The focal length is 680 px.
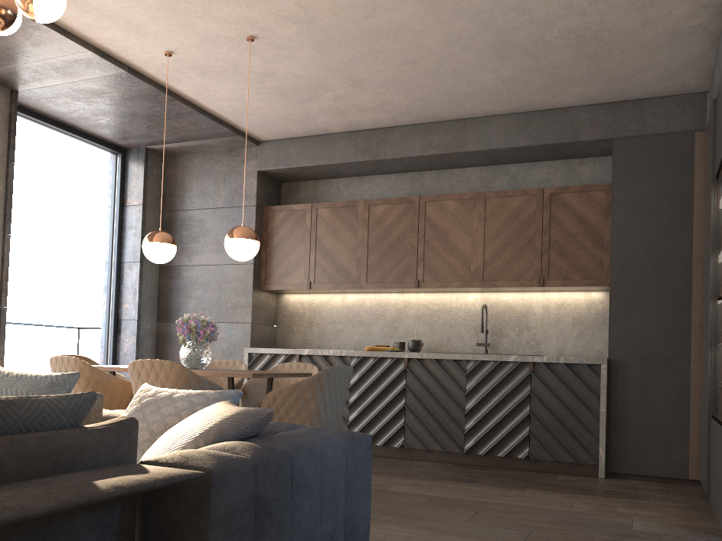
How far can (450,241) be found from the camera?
20.4 ft

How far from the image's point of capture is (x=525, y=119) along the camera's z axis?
19.6ft

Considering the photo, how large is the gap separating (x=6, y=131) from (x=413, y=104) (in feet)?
11.1

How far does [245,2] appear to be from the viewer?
14.3ft

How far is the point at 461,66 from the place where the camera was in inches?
202

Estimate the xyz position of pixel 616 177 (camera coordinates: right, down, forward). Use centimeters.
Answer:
(207, -75, 558)

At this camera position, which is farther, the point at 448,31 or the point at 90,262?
the point at 90,262

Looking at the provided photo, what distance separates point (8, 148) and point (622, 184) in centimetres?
503

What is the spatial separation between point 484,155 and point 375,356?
2078 mm

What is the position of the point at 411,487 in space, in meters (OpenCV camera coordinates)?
(0.35, 1.50, 4.55)

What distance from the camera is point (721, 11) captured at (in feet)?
14.0

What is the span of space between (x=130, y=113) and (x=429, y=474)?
13.5ft

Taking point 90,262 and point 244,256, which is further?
point 90,262

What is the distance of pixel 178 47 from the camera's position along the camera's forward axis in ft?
16.5

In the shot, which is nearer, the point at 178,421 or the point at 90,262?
the point at 178,421

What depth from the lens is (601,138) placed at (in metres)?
5.69

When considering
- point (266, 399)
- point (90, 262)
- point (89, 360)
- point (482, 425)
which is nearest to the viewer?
point (266, 399)

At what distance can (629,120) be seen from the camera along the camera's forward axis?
5.62 meters

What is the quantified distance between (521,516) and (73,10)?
13.8ft

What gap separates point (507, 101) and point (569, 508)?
334 cm

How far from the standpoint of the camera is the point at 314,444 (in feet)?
7.53

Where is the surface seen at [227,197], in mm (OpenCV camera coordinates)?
(-1378, -752, 7106)

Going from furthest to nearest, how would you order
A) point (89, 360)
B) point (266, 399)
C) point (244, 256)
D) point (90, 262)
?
point (90, 262)
point (89, 360)
point (244, 256)
point (266, 399)
